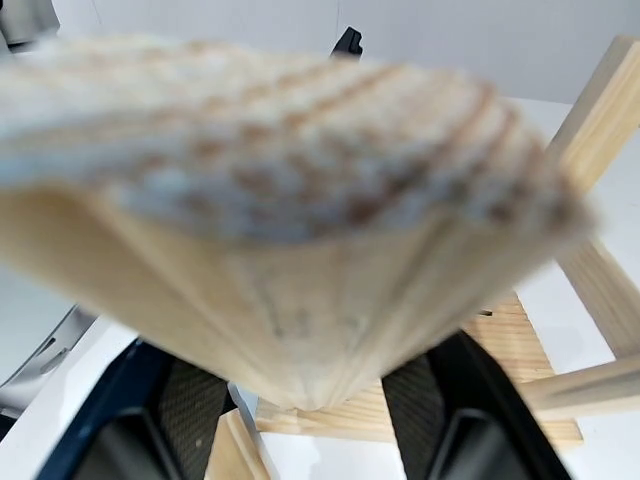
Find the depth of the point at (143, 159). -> 8.2 cm.
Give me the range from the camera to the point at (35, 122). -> 9.3 cm.
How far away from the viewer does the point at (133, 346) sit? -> 6.6 cm.
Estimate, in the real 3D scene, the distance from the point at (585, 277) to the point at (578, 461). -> 14.8 cm.
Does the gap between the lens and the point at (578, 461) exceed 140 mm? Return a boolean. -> True
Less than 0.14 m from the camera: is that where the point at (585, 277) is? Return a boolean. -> False
